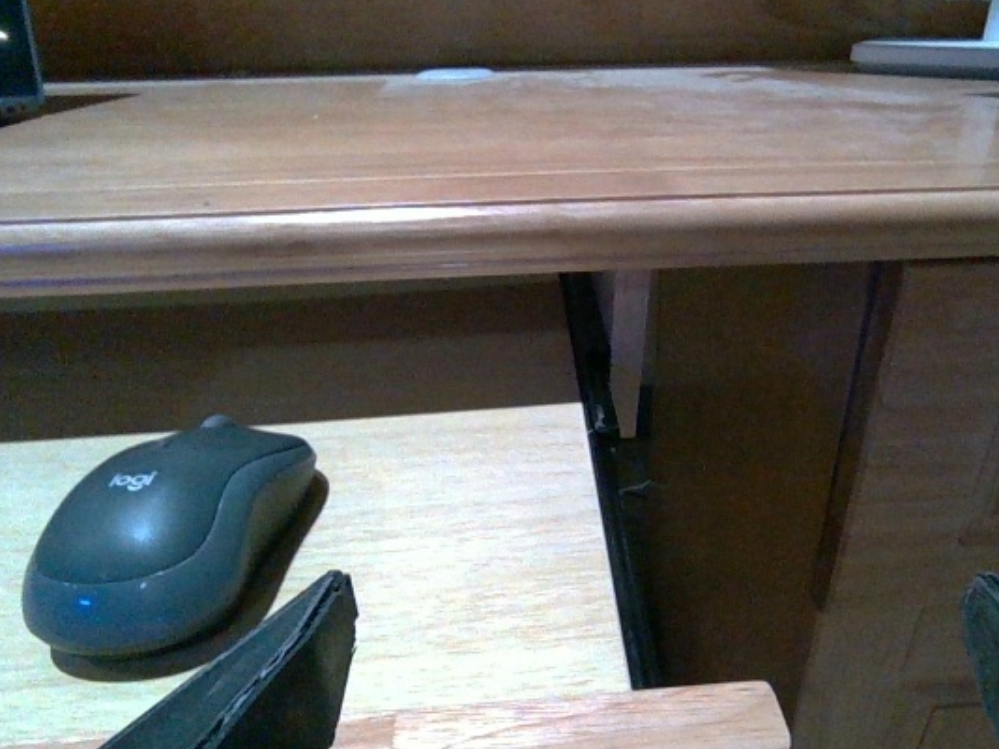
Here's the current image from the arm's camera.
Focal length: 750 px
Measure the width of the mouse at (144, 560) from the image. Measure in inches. 2.1 in wide.
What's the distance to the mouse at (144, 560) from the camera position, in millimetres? The mouse at (144, 560) sits about 183 mm away.
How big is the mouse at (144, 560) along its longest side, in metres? Estimated 0.079 m.
